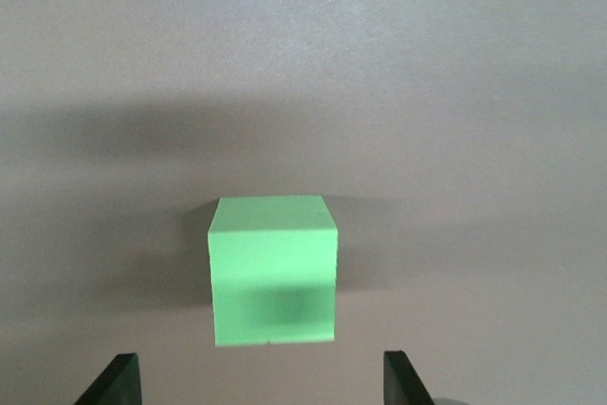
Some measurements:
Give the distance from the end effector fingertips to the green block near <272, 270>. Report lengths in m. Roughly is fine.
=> 0.04 metres
